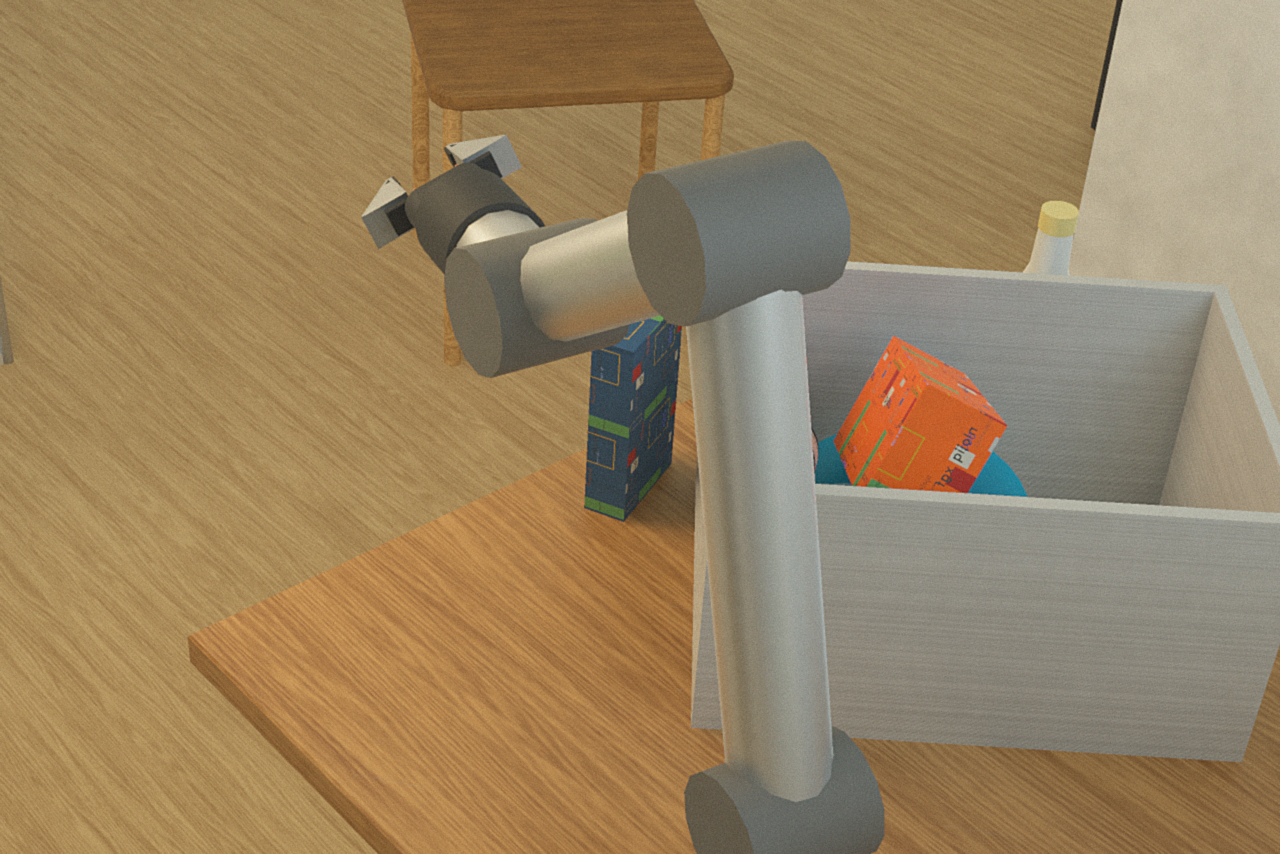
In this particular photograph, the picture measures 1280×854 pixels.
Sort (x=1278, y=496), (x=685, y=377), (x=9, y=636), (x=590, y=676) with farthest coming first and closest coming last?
(x=685, y=377)
(x=9, y=636)
(x=590, y=676)
(x=1278, y=496)

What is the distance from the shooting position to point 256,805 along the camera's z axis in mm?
2303

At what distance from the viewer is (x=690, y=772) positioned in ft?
4.637

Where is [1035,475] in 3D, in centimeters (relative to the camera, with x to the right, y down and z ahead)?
(32.9, 4.0, 166.6)

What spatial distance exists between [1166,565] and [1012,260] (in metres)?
2.093

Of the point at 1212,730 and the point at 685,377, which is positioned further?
the point at 685,377

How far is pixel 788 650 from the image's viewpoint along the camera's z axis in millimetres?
1133

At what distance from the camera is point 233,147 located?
3.561 metres

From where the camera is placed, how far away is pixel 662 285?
1070mm

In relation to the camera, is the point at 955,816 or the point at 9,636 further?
the point at 9,636

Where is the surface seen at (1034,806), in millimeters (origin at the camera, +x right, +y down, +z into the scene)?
(277, 266, 1404)

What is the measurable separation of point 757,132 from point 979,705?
7.889 ft

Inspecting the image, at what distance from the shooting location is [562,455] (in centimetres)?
287.5

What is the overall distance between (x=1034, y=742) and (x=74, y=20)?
304.2cm

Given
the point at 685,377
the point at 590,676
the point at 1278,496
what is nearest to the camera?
the point at 1278,496

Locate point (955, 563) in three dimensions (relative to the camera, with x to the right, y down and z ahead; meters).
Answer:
(0.213, 0.092, 1.351)

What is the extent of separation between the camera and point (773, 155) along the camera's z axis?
1.063 metres

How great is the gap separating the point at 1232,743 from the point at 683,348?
1.749 meters

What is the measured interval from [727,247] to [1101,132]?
1130 mm

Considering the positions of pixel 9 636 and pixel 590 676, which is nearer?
pixel 590 676

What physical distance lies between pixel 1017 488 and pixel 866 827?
0.420 m

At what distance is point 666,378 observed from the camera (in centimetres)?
162.5

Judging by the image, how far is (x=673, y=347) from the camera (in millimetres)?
1617
